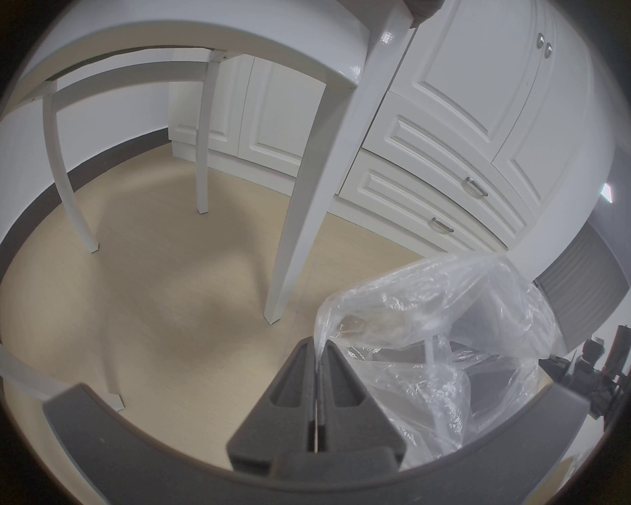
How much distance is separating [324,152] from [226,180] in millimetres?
629

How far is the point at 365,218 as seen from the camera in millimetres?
629

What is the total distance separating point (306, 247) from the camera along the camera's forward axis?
0.17 m

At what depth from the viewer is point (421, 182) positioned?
47.6 cm

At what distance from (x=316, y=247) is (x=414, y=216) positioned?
38.0cm

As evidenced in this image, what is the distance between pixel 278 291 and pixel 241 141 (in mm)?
570

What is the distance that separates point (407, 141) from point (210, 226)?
1.977 ft

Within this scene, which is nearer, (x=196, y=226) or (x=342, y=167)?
(x=342, y=167)

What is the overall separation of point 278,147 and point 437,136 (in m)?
0.49

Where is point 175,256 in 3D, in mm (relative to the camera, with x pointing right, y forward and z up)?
(-321, 323, -9)

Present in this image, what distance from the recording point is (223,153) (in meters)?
0.55

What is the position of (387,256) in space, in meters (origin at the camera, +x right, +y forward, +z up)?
(0.258, 0.587, -0.013)

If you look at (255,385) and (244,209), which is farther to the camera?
(244,209)

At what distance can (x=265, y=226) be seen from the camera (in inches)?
19.06

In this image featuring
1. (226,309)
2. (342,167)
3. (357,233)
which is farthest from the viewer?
(357,233)

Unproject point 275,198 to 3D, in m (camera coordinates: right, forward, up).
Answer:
(-0.146, 0.600, 0.196)

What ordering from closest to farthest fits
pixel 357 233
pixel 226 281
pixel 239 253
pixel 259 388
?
pixel 259 388
pixel 226 281
pixel 239 253
pixel 357 233

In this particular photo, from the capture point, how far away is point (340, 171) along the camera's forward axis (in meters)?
0.12

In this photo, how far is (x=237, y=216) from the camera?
18.71 inches

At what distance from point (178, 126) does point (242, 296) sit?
756 millimetres

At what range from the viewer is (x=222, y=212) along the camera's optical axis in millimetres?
466

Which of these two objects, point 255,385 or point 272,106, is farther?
point 272,106

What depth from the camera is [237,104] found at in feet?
1.38
